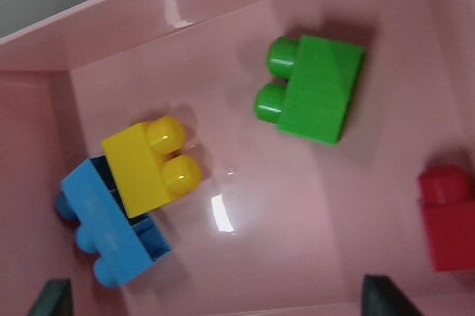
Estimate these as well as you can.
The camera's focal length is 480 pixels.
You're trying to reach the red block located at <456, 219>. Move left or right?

right

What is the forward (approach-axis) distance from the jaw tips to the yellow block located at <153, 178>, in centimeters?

18.6 cm

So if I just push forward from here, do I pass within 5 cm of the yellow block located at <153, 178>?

yes

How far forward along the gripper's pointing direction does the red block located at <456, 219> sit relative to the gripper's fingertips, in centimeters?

11.2 cm

